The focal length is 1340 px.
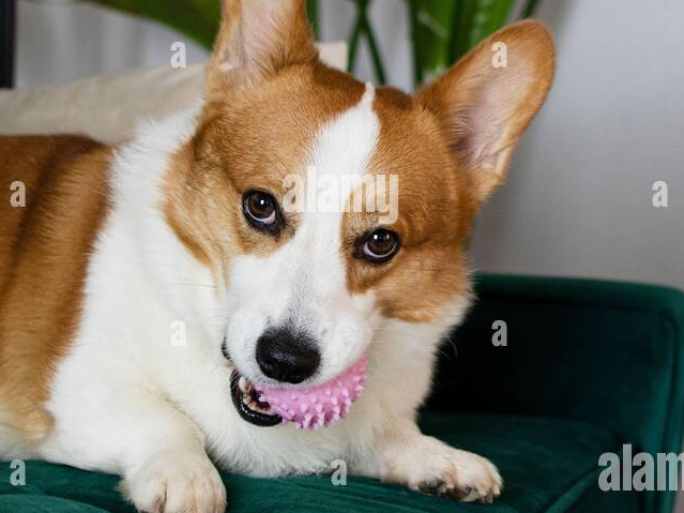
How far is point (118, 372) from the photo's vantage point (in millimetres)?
1653

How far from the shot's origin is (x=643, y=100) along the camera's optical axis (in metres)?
3.11

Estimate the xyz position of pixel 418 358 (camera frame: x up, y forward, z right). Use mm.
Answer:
(-133, 1742, 99)

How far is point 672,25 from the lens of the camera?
308cm

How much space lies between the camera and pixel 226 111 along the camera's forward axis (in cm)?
170

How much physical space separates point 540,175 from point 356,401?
1.66 metres

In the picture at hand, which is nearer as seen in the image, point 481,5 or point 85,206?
point 85,206

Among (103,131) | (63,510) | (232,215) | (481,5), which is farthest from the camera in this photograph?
(481,5)

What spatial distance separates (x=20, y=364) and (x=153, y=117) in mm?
583

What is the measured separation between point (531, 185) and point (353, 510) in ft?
6.26

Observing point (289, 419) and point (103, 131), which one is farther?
point (103, 131)

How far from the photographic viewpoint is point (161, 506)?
4.50ft

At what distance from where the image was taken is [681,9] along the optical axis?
307 centimetres

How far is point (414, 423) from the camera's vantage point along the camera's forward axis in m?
1.75

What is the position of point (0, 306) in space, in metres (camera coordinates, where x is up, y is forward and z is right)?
(-0.07, 1.76, -0.45)

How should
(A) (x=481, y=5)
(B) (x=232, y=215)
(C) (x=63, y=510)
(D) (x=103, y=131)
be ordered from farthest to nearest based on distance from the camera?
(A) (x=481, y=5) → (D) (x=103, y=131) → (B) (x=232, y=215) → (C) (x=63, y=510)

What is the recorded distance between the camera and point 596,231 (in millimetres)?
3194

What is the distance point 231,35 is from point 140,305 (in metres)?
0.36

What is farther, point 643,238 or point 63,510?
point 643,238

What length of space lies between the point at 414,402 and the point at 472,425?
27cm

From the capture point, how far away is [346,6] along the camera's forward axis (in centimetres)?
337

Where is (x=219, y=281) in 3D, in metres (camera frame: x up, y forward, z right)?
(-0.03, 1.59, -0.15)

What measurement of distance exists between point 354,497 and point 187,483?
0.64 ft
